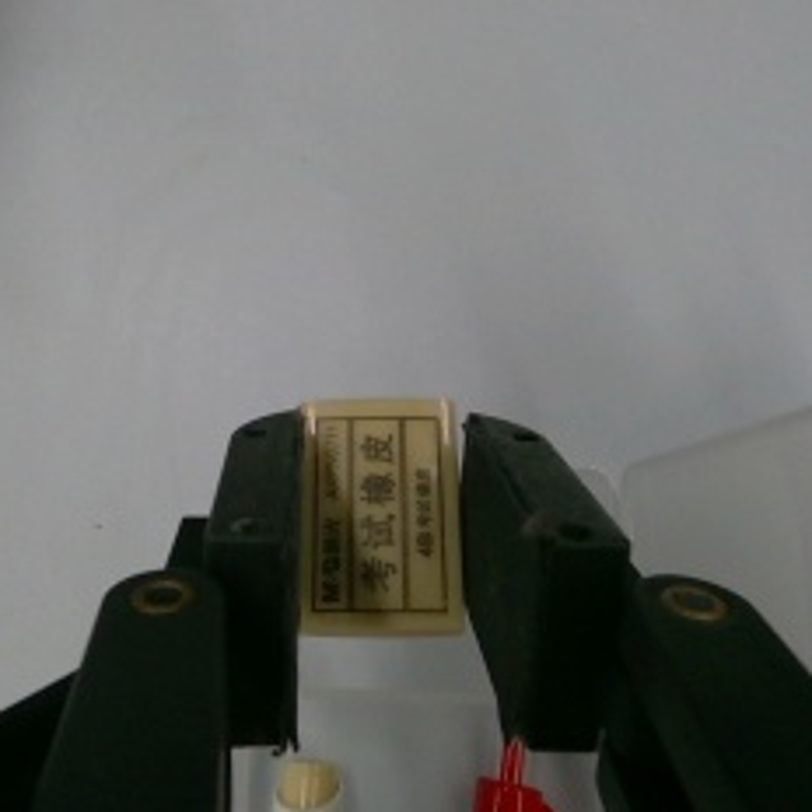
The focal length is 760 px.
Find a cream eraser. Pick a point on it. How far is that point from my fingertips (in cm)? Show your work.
Where the fingertips would meet: pixel (367, 464), depth ≈ 11.2 cm
Cream eraser: pixel (383, 537), depth ≈ 8.8 cm
Forward = object depth - fingertip depth = 8.8 - 11.2 = -2.4 cm
Right of the fingertips ≈ 0.0 cm
Down from the fingertips ≈ 0.7 cm
Straight-line distance = √(forward² + right² + down²) = √((-2.4)² + 0.0² + 0.7²) = 2.5 cm
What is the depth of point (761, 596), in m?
0.156
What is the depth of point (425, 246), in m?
0.188
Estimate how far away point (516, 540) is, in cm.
7.3
